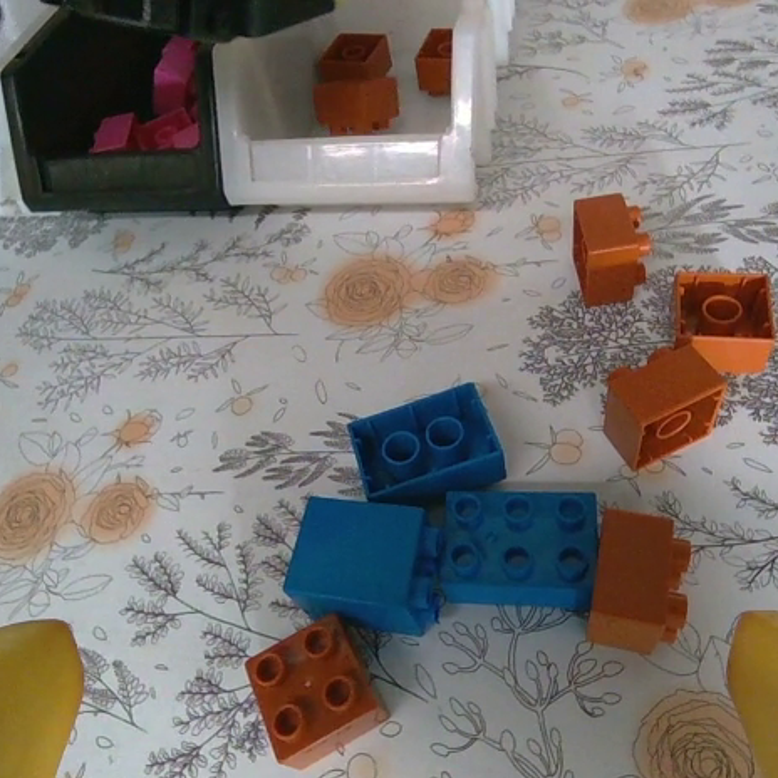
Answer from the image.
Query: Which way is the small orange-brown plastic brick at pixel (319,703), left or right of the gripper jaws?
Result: left
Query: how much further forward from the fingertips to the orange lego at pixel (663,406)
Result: 4.5 in
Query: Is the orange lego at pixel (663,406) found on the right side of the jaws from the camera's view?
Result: yes
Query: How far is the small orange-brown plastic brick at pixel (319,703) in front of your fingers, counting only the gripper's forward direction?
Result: 2.5 in
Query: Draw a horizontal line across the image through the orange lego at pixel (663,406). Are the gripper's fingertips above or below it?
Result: below
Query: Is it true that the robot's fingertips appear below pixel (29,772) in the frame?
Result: no
